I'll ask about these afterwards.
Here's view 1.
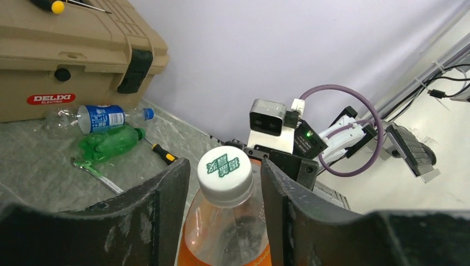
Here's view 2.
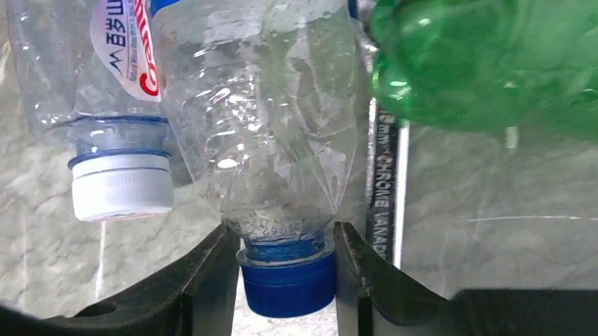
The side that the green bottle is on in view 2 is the right.
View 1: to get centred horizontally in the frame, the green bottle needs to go right.
